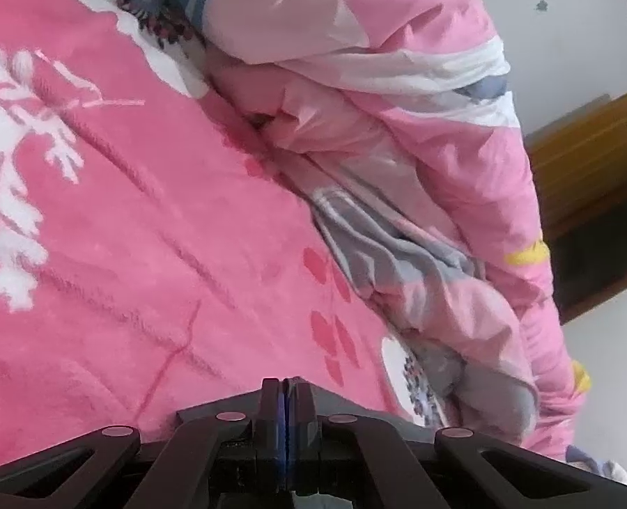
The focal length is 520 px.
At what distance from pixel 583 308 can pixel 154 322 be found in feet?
8.117

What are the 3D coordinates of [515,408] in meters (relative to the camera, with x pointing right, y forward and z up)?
(0.298, 0.699, -0.222)

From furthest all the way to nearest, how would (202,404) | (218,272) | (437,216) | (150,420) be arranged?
1. (437,216)
2. (218,272)
3. (202,404)
4. (150,420)

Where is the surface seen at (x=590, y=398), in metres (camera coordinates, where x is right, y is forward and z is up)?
(1.139, 1.857, -0.577)

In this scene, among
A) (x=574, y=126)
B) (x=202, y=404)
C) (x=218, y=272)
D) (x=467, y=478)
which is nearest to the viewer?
(x=467, y=478)

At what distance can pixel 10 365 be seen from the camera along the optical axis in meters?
0.124

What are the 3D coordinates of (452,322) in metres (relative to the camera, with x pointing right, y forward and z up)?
(0.179, 0.649, -0.086)

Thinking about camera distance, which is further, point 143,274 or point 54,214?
point 143,274

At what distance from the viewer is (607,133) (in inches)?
93.45

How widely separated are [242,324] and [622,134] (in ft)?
9.201

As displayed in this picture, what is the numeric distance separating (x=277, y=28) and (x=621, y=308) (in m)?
2.297

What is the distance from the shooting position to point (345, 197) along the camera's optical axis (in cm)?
55.3

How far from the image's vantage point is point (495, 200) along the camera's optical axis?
59.0cm

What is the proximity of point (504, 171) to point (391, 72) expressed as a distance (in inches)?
8.55

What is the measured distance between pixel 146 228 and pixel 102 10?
0.186 m

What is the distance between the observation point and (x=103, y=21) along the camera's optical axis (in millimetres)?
299

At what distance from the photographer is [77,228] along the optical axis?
0.185m

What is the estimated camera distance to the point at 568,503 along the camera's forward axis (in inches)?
2.55

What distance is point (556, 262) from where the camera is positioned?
273.7 cm

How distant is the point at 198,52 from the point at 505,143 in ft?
1.131

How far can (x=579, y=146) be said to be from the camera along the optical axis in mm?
2415

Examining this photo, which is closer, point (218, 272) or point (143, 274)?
point (143, 274)

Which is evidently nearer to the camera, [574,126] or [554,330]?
[554,330]
